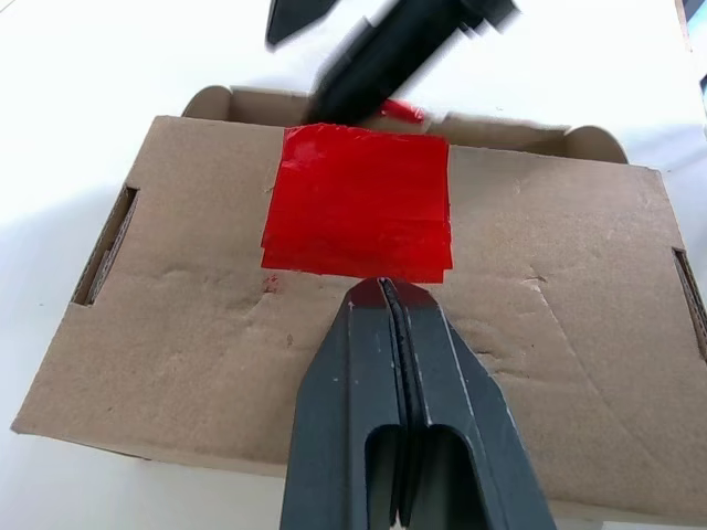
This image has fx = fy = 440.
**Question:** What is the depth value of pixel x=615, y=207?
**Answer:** 121 millimetres, roughly.

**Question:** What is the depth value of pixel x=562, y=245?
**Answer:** 113 millimetres, roughly.

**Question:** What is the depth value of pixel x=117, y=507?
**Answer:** 94 millimetres, roughly.

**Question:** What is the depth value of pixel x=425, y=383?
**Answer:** 66 millimetres, roughly.

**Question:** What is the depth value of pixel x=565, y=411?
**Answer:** 90 millimetres, roughly.

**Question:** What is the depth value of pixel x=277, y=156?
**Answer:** 125 millimetres, roughly.

